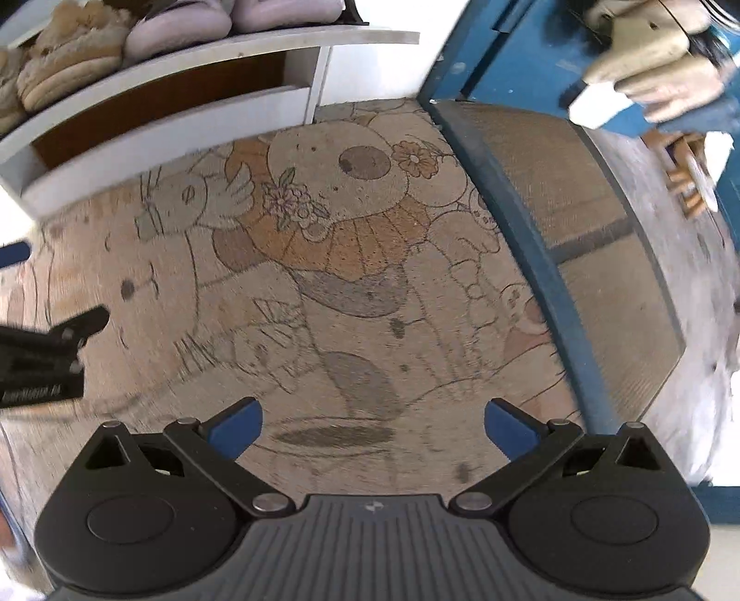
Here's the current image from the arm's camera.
Between pixel [416, 111] and pixel [274, 39], the one that lies farther from the camera is pixel [416, 111].
From the cartoon rug at [352, 259] to pixel [562, 154] it is 69.0 cm.
The cartoon rug at [352, 259] is at a depth of 45.4 cm.
